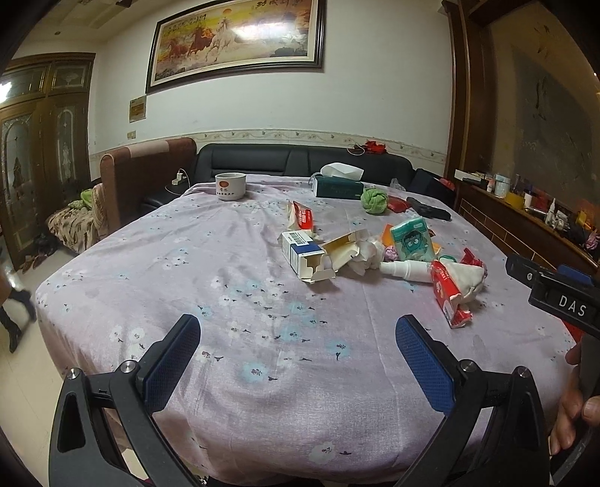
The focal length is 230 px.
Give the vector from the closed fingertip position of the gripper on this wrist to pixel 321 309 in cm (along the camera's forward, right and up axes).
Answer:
(11.6, 2.5, -3.1)

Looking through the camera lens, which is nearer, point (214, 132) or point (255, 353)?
point (255, 353)

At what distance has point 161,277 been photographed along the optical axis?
0.867ft

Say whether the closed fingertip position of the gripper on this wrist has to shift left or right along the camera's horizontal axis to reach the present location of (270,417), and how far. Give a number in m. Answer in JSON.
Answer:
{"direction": "left", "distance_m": 0.020}

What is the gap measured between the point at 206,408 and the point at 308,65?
84.34 inches

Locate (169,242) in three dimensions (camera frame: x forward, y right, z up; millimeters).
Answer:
(354, -223, 13)

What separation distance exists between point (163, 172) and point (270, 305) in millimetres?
1802

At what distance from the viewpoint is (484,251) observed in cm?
41.7

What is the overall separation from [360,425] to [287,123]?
6.682ft

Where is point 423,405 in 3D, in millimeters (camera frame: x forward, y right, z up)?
(135, 101, -126)

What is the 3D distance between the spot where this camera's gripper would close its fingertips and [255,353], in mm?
85

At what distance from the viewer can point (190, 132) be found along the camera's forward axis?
1888mm

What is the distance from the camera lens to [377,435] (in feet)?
0.383

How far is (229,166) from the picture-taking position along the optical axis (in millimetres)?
1731

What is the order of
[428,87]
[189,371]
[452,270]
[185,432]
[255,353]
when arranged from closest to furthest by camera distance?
[185,432] → [189,371] → [255,353] → [452,270] → [428,87]

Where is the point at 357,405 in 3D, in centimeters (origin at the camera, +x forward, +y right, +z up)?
(14.2, 4.5, -11.9)

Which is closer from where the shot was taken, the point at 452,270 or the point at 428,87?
the point at 452,270

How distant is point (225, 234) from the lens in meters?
0.396

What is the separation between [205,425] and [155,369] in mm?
94

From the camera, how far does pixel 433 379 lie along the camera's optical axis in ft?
0.218

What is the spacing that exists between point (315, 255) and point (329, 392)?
168 mm

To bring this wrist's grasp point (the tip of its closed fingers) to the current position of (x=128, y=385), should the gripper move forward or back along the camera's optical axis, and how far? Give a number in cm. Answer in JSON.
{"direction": "back", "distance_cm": 8.0}

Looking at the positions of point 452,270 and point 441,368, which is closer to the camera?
point 441,368

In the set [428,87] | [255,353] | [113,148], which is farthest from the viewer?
[113,148]

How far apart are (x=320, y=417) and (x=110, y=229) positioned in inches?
71.86

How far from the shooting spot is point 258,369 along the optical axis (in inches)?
6.63

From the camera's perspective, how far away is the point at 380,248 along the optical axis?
32.4 cm
